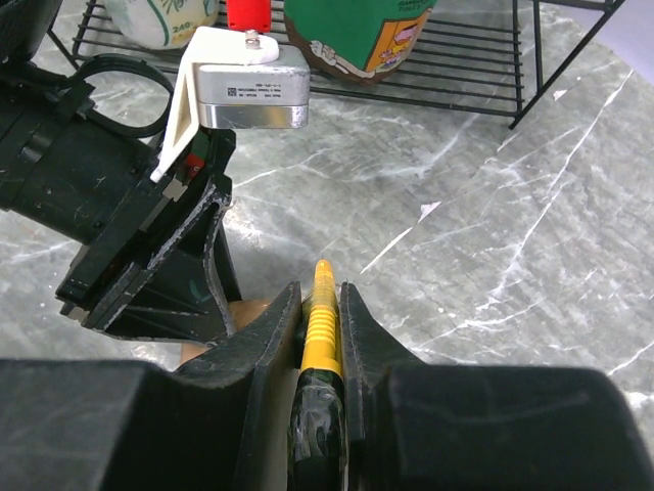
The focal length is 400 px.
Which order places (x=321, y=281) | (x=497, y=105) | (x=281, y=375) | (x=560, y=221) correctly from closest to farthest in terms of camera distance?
1. (x=281, y=375)
2. (x=321, y=281)
3. (x=560, y=221)
4. (x=497, y=105)

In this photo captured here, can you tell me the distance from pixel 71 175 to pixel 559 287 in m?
0.368

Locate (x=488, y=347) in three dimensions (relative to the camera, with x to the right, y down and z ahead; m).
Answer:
(0.129, 0.087, 0.335)

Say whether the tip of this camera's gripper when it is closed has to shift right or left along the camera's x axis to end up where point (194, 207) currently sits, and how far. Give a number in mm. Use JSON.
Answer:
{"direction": "left", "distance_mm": 54}

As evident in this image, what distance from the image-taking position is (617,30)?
0.422 m

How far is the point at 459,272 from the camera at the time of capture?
1.154 ft

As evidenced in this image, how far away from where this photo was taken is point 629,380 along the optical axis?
0.336 metres

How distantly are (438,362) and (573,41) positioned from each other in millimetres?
375

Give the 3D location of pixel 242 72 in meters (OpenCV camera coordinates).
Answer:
(-0.033, -0.062, 0.144)

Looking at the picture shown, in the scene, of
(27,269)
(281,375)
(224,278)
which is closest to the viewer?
(281,375)

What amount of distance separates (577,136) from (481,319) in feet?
0.709

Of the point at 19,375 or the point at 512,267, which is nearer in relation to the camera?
the point at 19,375

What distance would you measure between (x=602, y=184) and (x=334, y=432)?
411mm

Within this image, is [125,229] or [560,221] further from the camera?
[560,221]

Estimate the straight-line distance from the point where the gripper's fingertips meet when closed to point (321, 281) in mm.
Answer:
13

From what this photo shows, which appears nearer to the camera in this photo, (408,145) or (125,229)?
(125,229)

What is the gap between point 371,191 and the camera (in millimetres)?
367

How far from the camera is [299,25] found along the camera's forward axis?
0.345 metres

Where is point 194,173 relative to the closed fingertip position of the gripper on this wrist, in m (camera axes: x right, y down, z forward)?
(-0.057, -0.050, 0.030)

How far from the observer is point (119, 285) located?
0.181 meters

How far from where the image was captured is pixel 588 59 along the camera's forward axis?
1.397ft

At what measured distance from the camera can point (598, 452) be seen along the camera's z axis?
0.030 meters

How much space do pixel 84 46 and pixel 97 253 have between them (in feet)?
1.065

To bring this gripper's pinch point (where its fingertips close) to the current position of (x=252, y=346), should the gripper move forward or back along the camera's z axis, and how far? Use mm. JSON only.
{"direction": "back", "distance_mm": 62}

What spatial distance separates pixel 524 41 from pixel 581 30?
2.91 inches

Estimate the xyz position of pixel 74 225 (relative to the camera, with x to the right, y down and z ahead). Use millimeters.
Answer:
(-114, -8, 175)

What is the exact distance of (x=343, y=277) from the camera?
1.127 feet
